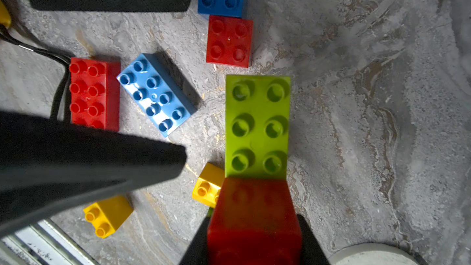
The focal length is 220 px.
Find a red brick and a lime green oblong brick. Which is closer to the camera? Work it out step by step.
Red brick: pixel (253, 239), depth ~ 7.4 cm
Lime green oblong brick: pixel (256, 125), depth ~ 11.0 cm
Depths: 7.4 < 11.0
Answer: red brick
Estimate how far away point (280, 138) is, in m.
0.110
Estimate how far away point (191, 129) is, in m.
0.212
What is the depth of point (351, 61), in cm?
19.3
